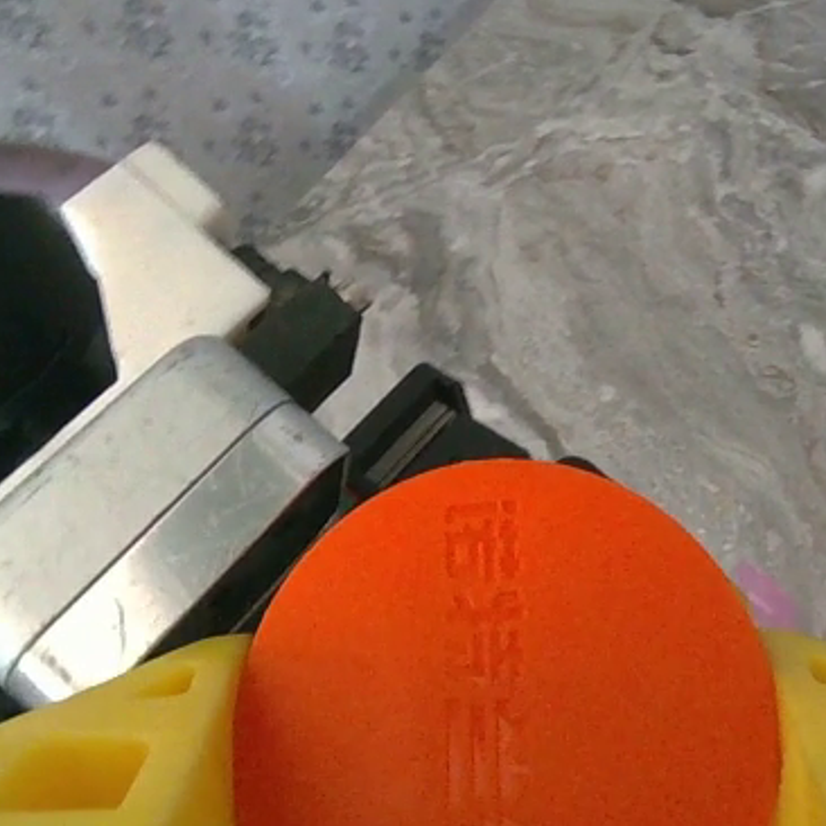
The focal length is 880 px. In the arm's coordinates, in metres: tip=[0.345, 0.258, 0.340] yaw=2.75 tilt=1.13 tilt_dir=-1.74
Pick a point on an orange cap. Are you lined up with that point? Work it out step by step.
Orange cap: at (504, 691)
Spot straight below the gripper: (500, 686)
Offset right in the image ≈ 0.008 m
Offset up in the image ≈ -0.005 m
Image right, in the arm's axes = (cos(yaw), sin(yaw)) = (cos(2.75), sin(2.75)) = (-0.924, 0.382)
Image up, in the arm's axes = (-sin(yaw), cos(yaw)) = (-0.382, -0.924)
Move = offset right × image right + offset up × image up = 0.008 × (-0.924, 0.382) + (-0.005) × (-0.382, -0.924) = (-0.005, 0.008) m
Target = tip + move = (0.345, 0.258) + (-0.005, 0.008) = (0.340, 0.266) m
Length of the move = √((-0.005)² + 0.008²) = 0.009 m
Lined up (within 0.02 m)? 0.009 < 0.02, so yes
